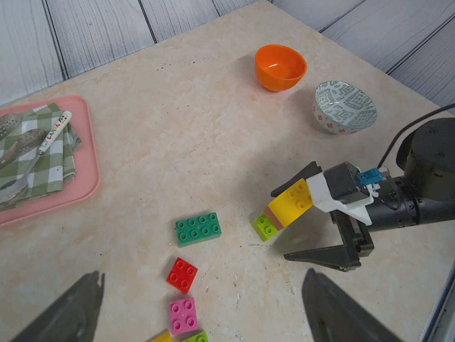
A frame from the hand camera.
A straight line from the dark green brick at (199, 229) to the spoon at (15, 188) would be 27 centimeters long.
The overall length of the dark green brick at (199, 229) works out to 6 centimeters.
